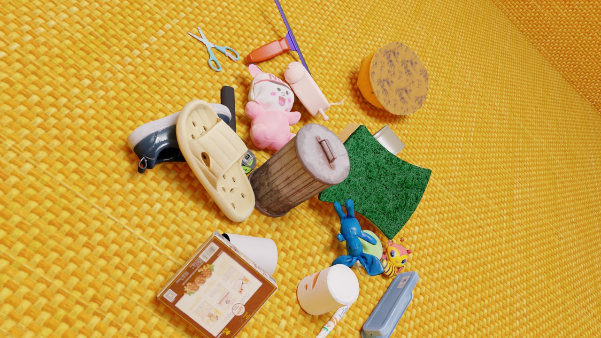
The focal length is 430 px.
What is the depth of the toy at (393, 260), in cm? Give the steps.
Edges: (400, 245), (385, 275)
True size across the view ≈ 8.4 cm
Apparent size = √((400 − 385)² + (275 − 245)²) = 34 px
Depth = focal length × true size ÷ apparent size = 430 × 8.4 ÷ 34 = 106.2 cm
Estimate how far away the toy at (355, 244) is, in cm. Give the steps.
Edges: (350, 199), (350, 267)
True size across the view ≈ 15.1 cm
Apparent size = 267 − 199 = 68 px
Depth = focal length × true size ÷ apparent size = 430 × 15.1 ÷ 68 = 95.5 cm
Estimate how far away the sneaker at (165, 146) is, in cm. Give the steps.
Edges: (129, 148), (230, 113)
True size across the view ≈ 21.2 cm
Apparent size = √((230 − 129)² + (148 − 113)²) = 107 px
Depth = focal length × true size ÷ apparent size = 430 × 21.2 ÷ 107 = 85.2 cm
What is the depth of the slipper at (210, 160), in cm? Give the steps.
Edges: (183, 107), (253, 210)
True size across the view ≈ 23.8 cm
Apparent size = √((253 − 183)² + (210 − 107)²) = 125 px
Depth = focal length × true size ÷ apparent size = 430 × 23.8 ÷ 125 = 81.9 cm
